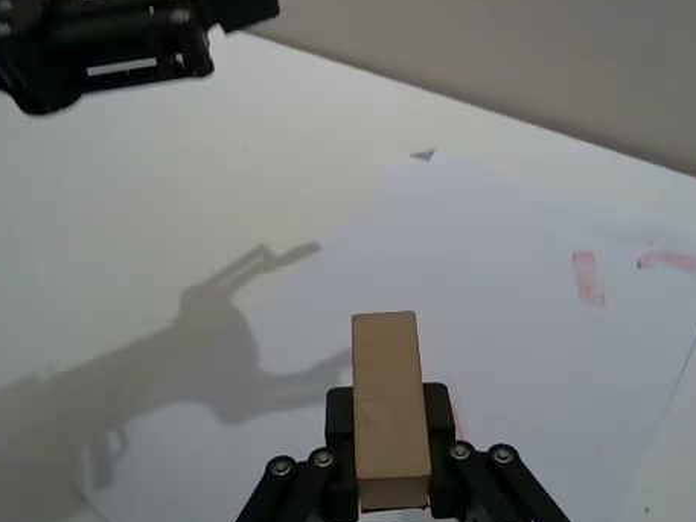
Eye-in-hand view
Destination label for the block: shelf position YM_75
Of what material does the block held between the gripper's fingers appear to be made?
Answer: It appears to be wood.
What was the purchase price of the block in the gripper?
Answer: The photo cannot show its price.
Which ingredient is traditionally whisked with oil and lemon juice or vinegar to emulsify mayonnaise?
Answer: Egg yolk.
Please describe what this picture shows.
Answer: A black gripper holds a light brown rectangular block above a white surface with faint red marks, while a shadow of a mechanical arm falls to the left.
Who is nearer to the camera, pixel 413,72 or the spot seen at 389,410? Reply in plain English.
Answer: That would be the spot seen at 389,410.
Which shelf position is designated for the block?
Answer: The designated shelf position is YM_75.
